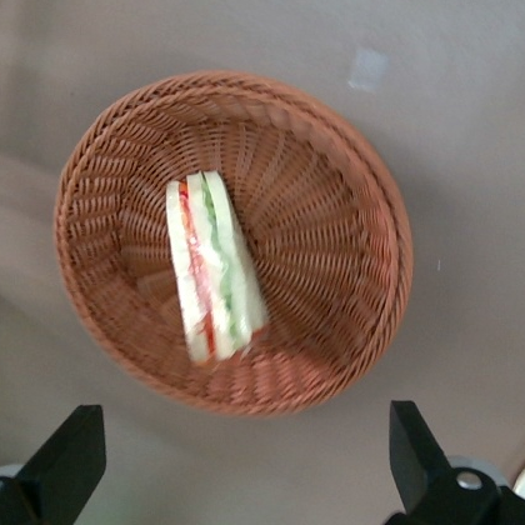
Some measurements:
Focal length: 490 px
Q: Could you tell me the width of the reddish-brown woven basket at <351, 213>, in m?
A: 0.287 m
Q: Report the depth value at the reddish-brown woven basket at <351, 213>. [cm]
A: 40.5 cm
